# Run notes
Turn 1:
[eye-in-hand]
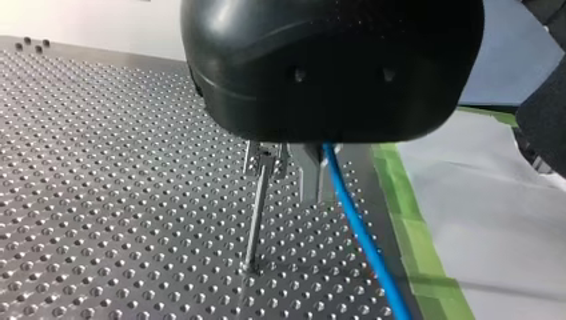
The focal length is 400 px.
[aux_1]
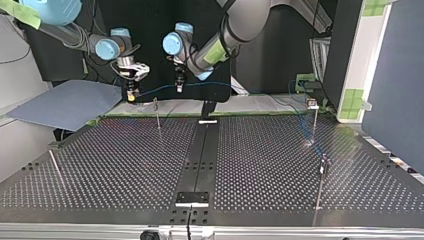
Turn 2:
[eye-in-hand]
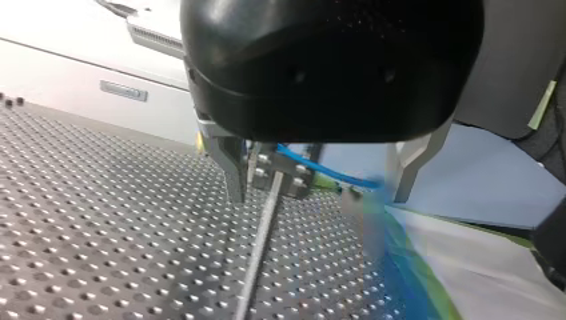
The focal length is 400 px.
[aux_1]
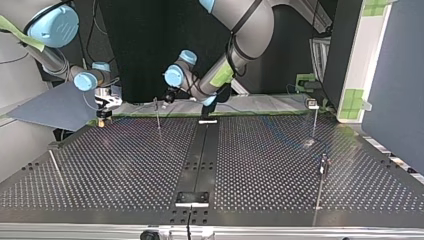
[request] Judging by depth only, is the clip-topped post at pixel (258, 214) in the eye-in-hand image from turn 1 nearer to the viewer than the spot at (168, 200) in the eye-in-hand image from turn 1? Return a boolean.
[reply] True
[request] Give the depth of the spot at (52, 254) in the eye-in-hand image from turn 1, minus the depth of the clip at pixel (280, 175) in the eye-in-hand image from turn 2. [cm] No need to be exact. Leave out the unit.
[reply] 15
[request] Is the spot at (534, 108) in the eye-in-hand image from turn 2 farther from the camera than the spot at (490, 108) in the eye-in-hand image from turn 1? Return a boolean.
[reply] True
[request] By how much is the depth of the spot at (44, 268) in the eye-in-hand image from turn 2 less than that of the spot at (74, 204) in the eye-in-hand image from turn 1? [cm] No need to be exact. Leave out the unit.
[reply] 13
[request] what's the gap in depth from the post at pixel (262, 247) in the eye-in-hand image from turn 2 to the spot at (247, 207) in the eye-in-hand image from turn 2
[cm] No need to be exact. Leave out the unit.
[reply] 26
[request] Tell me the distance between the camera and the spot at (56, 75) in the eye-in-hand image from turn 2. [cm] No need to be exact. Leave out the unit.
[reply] 103
